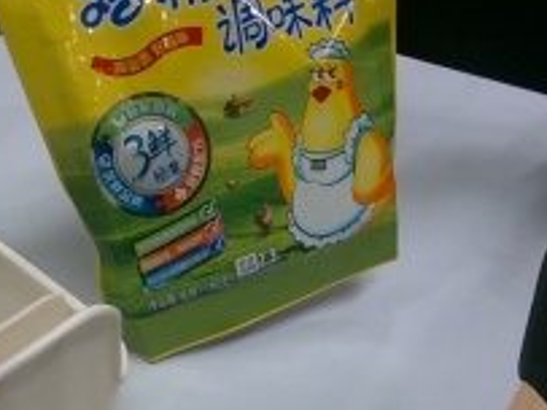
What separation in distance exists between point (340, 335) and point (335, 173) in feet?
0.24

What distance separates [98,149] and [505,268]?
232 millimetres

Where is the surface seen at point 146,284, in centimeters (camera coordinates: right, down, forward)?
(-4.8, 3.0, 21.4)

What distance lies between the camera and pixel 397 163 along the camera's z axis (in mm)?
412

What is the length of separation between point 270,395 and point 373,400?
0.04 meters

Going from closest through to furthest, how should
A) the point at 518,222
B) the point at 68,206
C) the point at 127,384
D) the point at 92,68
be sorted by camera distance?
the point at 92,68, the point at 127,384, the point at 68,206, the point at 518,222

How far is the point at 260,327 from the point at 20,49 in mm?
148

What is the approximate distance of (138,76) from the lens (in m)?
0.20

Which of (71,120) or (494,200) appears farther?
(494,200)

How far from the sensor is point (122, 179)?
198 millimetres

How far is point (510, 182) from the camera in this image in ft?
1.35

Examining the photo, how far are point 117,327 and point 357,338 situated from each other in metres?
0.15

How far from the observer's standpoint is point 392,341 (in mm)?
264

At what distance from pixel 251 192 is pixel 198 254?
31mm

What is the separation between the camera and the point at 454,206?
0.37 meters

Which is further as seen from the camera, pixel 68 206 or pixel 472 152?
pixel 472 152

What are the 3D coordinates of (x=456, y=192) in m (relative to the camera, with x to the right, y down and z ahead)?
(0.113, -0.007, 0.390)

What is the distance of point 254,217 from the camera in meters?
0.23

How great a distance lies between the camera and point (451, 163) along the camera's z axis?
423mm

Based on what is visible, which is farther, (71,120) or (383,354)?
(383,354)

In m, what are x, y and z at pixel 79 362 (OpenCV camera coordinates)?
(-0.044, 0.036, 0.126)

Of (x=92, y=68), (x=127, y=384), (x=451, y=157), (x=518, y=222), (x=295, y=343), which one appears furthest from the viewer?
(x=451, y=157)

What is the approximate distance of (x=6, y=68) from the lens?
464 millimetres
